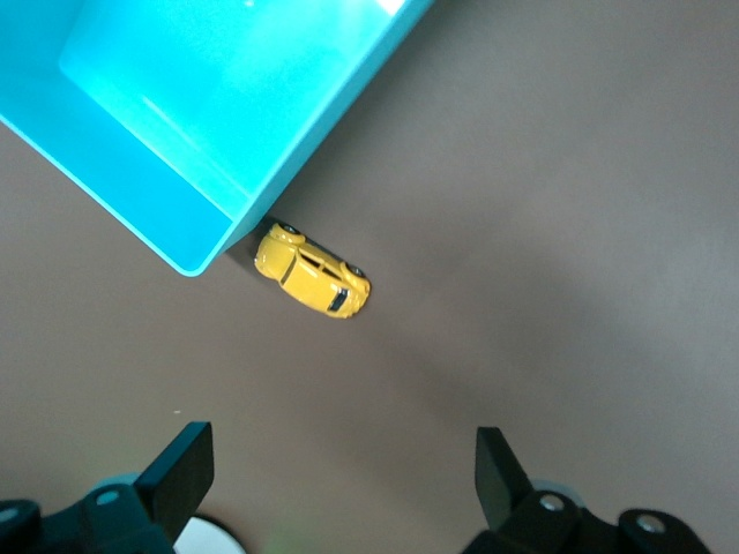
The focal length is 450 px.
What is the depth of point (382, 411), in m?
0.452
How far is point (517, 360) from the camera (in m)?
0.413
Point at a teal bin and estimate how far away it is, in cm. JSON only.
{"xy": [183, 110], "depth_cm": 38.6}
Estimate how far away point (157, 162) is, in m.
0.392
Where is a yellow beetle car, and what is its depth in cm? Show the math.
Location: (319, 279)
Edge pixels: (261, 242), (362, 305)
Span in pixels = sqrt((362 - 261)^2 + (305 - 242)^2) = 119 px
Actual span: about 10.5 cm
Depth = focal length * actual span / span in pixels = 450 * 10.5 / 119 = 39.7 cm
